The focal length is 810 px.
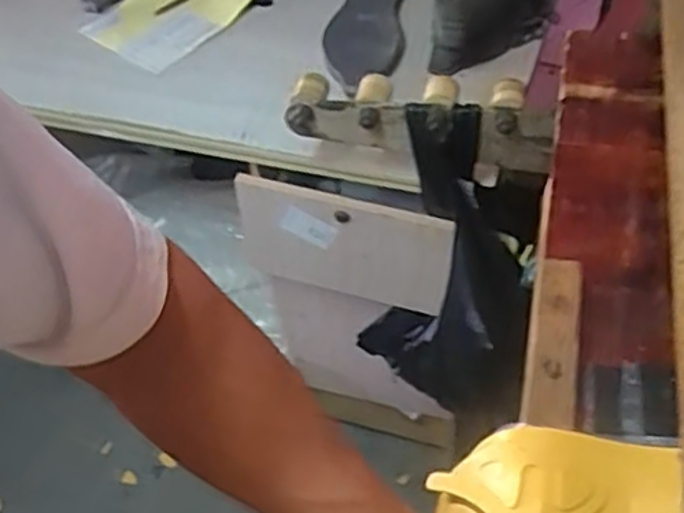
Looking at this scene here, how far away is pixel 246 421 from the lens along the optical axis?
1.336 feet

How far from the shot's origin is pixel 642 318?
0.633 metres

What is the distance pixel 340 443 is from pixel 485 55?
81.4cm

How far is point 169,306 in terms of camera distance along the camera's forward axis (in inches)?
15.35

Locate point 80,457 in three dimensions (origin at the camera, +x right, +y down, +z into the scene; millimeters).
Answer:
(-509, 391, 1563)

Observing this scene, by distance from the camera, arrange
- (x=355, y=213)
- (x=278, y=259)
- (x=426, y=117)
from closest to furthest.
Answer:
(x=426, y=117) < (x=355, y=213) < (x=278, y=259)

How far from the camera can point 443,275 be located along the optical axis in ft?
3.435

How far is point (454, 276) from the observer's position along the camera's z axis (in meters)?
1.044

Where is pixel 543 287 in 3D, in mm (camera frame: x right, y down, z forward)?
(159, 24, 640)

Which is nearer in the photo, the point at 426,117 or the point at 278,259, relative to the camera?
the point at 426,117

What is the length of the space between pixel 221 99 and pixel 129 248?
2.523ft

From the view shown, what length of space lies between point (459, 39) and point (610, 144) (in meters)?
0.337

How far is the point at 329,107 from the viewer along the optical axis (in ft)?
3.003

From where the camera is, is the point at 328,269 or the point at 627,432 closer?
the point at 627,432

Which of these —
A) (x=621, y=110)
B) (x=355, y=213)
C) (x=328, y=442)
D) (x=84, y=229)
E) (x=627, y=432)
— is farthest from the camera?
(x=355, y=213)

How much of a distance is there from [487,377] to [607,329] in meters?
0.512

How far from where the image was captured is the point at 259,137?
1.058 m

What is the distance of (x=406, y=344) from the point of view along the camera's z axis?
117.8cm

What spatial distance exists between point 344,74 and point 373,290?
0.974ft

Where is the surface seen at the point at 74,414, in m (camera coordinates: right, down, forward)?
(-0.541, 0.320, 1.625)

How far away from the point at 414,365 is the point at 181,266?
826mm

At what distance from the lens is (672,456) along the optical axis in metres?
0.534

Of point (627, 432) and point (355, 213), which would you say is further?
point (355, 213)
